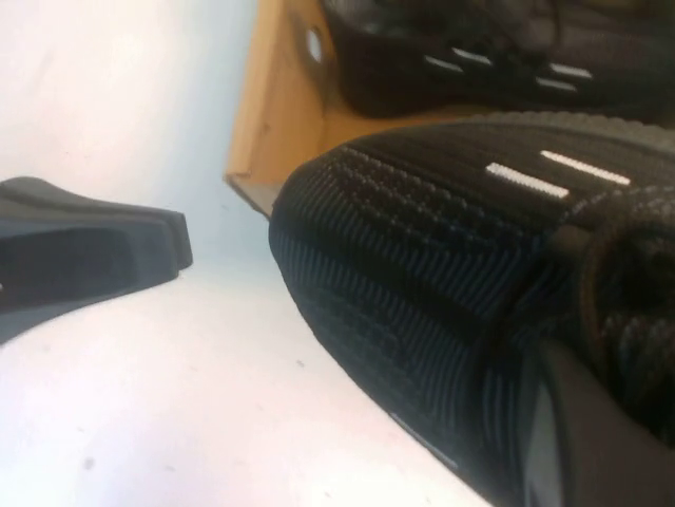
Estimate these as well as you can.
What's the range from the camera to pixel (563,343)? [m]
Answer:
I'd estimate 0.111 metres.
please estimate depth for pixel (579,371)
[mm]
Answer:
99 millimetres or so.
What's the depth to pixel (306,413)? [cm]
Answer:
Maybe 48.5 centimetres.
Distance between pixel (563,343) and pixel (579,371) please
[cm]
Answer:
Just about 1.2 centimetres.
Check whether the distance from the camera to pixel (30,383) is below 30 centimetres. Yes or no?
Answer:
No.
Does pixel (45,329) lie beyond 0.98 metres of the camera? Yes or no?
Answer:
No.
